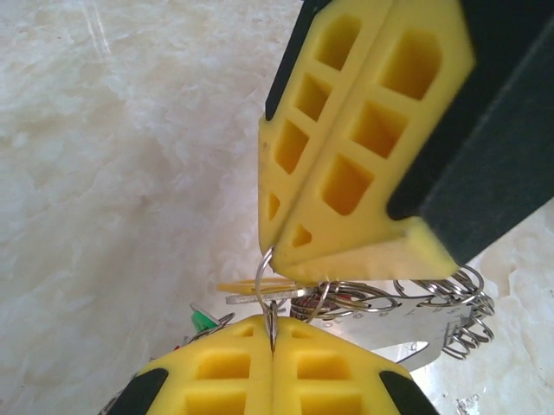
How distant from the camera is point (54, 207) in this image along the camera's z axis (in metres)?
0.26

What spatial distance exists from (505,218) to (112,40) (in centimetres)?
43.7

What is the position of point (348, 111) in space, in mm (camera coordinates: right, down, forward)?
(15, -19, 64)

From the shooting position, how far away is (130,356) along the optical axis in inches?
8.26

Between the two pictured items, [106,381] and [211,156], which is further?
[211,156]

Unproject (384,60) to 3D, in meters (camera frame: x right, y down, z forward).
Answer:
(0.020, -0.026, 0.059)

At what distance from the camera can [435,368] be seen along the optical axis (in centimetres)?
22.3

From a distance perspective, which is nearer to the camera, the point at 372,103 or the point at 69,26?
the point at 372,103

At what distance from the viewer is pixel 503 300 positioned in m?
0.26

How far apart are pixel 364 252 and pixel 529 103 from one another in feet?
0.11

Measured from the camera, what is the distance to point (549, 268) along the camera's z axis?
274 millimetres

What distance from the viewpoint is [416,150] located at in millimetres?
53

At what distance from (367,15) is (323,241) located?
1.71 inches

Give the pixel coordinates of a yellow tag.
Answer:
[251, 287]

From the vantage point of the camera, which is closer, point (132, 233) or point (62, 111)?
point (132, 233)

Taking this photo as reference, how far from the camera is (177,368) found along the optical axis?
0.07m

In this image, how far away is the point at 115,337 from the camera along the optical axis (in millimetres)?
215

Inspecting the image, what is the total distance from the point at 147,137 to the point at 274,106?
0.26 m

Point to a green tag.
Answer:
(202, 320)
